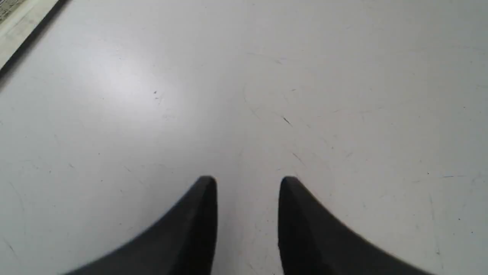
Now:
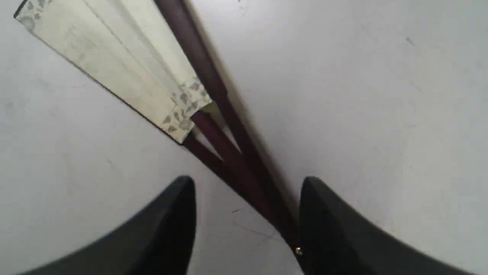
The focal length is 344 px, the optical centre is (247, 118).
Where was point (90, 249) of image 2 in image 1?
on the gripper
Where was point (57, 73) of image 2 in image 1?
out of view
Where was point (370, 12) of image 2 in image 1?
[253, 103]
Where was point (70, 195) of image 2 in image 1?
out of view
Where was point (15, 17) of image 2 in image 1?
out of view
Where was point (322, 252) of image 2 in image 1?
on the gripper
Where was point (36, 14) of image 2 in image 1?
out of view
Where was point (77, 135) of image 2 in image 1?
out of view
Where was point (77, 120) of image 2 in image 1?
out of view
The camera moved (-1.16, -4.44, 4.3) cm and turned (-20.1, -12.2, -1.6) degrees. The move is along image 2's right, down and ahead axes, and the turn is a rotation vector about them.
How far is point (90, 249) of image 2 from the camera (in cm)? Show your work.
In image 1: it moves with the camera, so can't triangulate
Depth ≈ 7.0 cm
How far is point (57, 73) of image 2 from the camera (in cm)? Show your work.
In image 1: out of view, so can't triangulate
Depth ≈ 30.5 cm
